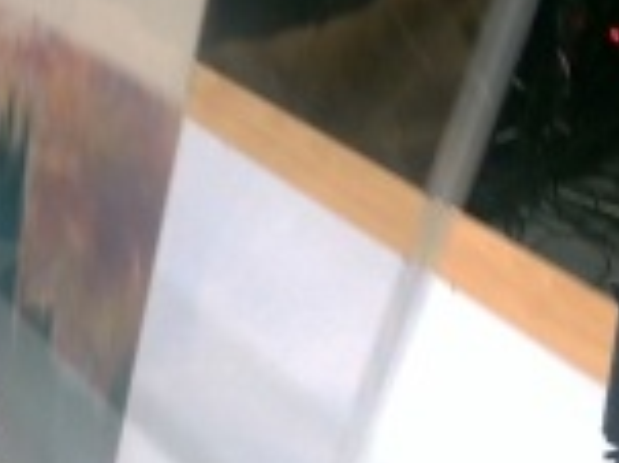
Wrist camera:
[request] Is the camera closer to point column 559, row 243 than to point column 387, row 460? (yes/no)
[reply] no
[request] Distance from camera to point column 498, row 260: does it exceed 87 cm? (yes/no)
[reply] no
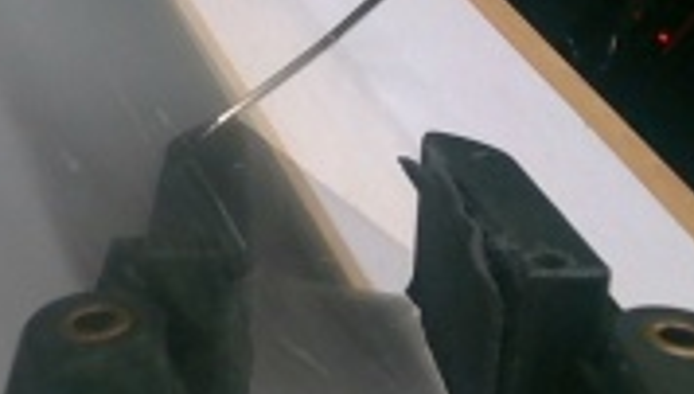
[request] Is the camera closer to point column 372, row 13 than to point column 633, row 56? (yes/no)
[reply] yes
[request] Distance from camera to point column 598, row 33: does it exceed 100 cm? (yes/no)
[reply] yes
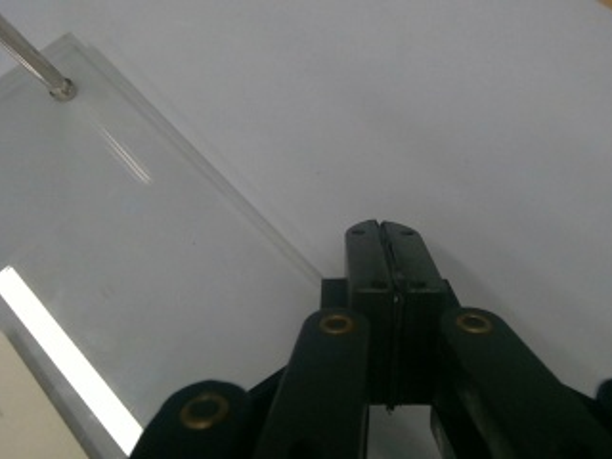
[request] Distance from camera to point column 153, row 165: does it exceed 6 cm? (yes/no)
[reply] yes
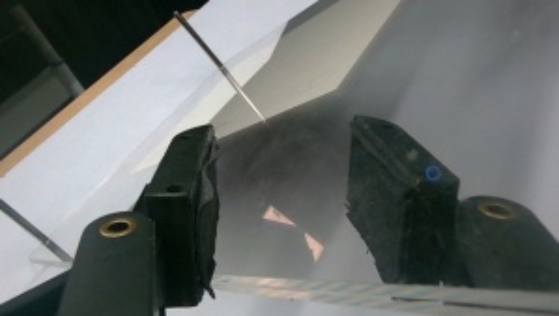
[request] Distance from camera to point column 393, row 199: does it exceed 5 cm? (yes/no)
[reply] yes
